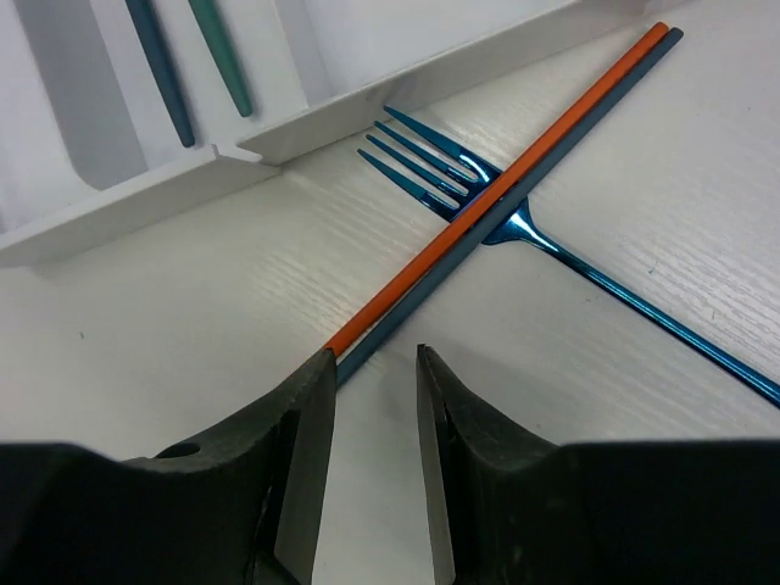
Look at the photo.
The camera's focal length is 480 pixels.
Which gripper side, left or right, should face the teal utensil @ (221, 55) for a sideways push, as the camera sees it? left
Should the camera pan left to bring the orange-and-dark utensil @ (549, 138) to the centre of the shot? no
